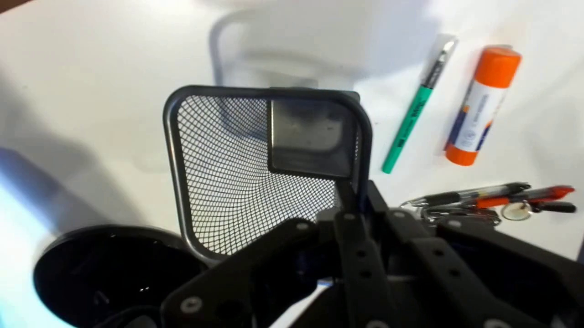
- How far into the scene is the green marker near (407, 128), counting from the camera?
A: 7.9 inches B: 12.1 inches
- B
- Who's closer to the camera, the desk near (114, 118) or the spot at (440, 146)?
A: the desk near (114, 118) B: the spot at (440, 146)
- A
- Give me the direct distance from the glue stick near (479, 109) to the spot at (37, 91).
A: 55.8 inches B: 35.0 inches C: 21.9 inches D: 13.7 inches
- D
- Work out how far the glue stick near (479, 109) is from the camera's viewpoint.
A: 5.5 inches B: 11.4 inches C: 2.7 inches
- B
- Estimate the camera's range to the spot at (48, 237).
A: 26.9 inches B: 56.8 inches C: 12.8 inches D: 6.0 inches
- C
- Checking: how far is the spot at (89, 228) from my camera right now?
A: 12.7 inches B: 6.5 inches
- A
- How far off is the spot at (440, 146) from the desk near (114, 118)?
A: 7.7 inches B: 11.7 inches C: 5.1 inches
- B
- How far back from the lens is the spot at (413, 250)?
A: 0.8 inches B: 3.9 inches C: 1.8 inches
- B
